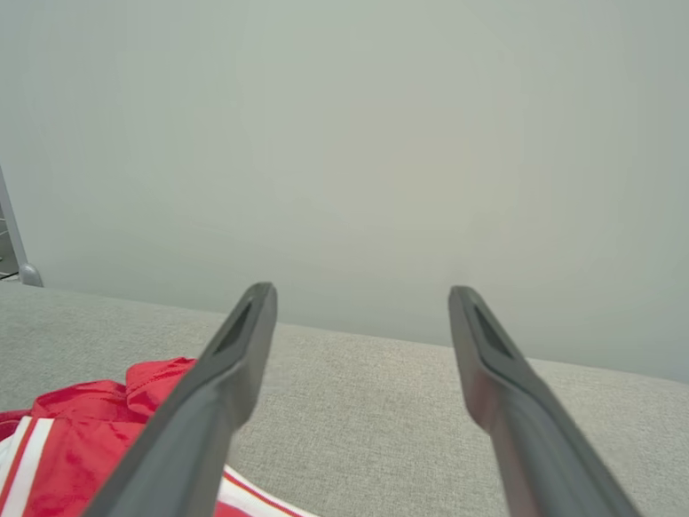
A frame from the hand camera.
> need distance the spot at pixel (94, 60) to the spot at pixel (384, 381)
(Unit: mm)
roughly 606 millimeters
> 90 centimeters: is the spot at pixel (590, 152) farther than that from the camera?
nope
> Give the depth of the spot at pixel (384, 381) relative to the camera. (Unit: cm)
Its depth is about 38.3 centimeters.
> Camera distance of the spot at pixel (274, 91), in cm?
Around 56.8 centimeters.
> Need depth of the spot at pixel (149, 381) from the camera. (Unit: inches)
I'd estimate 11.9 inches.
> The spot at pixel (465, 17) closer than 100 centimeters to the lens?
yep
